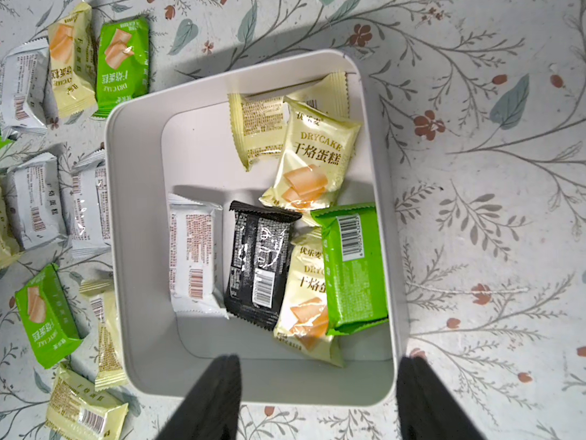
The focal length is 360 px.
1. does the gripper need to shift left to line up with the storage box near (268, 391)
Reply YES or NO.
YES
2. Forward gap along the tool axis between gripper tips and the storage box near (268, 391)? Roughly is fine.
about 77 mm
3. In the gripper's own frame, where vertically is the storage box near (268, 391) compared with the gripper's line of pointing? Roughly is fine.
down 123 mm
